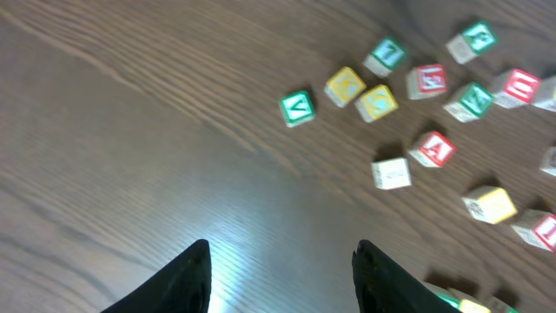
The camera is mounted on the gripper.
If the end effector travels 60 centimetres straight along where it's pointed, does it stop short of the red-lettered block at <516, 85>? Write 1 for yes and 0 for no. 0
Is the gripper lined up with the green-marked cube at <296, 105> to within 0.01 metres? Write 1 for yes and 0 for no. 0
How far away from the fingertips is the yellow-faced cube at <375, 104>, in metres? about 0.258 metres
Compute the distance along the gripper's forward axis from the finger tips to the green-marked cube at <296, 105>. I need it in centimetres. about 23.7 centimetres
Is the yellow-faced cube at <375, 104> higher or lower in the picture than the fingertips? higher
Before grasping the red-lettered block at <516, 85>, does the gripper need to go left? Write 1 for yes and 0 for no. 0
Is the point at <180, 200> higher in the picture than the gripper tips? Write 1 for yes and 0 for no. 1
